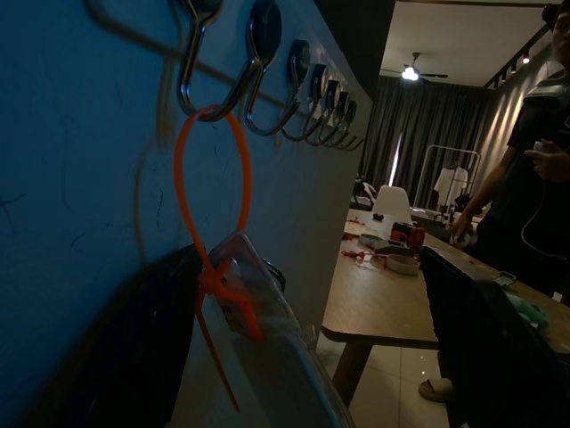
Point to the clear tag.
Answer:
(268, 342)

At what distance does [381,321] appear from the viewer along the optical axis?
0.64 meters

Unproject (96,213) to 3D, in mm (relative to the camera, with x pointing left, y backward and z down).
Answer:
(42, -79, 0)

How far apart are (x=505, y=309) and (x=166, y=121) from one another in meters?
0.09

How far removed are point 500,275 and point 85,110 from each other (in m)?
1.09

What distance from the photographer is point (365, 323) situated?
616mm

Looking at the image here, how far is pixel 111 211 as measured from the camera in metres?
0.08

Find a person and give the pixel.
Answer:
(535, 187)

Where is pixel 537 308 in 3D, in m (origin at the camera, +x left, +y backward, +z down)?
(-0.528, -0.735, 0.197)

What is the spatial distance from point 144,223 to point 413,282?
865 mm

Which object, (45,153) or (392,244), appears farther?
(392,244)

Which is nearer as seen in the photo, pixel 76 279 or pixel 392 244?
pixel 76 279

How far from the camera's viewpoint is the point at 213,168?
120 mm

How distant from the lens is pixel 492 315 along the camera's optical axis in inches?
2.90

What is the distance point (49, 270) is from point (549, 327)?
95.9cm

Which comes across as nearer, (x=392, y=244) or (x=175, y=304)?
(x=175, y=304)

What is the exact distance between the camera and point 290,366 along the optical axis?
9.4 cm

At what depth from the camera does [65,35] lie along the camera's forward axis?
63mm

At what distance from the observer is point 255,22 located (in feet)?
0.37
